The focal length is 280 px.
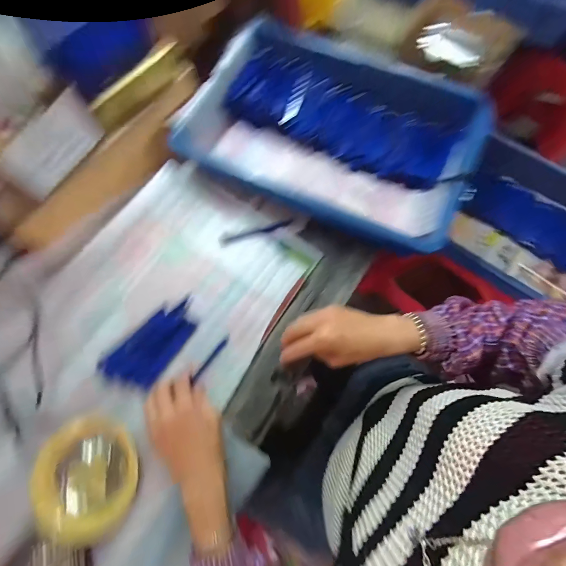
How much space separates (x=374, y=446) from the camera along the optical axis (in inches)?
14.00

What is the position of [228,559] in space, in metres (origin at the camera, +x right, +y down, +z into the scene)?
(-0.056, 0.283, 0.289)

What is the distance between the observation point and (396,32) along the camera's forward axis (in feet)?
1.69

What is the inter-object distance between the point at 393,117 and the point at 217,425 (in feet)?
1.78

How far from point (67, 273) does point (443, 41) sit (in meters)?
0.79

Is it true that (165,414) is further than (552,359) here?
Yes

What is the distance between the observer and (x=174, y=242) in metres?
0.45

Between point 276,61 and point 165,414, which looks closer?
point 165,414

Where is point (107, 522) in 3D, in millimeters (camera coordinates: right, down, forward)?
(-224, 306, 359)

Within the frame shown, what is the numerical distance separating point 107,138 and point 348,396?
55.9 cm

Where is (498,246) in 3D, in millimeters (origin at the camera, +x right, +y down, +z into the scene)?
(458, -79, 599)

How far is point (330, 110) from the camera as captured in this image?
1.590 ft

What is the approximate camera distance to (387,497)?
285 millimetres

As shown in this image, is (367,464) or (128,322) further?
(128,322)

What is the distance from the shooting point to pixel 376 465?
1.104 feet

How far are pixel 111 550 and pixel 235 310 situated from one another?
1.099 feet

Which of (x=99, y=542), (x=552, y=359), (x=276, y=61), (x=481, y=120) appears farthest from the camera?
(x=276, y=61)

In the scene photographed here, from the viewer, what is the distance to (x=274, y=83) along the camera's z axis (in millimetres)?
493

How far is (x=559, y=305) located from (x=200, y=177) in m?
0.52

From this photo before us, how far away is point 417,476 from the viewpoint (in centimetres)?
26.5

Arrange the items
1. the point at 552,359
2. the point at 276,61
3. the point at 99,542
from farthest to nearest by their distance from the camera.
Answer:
the point at 276,61 → the point at 99,542 → the point at 552,359

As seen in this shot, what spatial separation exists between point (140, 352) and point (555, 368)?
0.50m

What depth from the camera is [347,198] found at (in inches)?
19.30
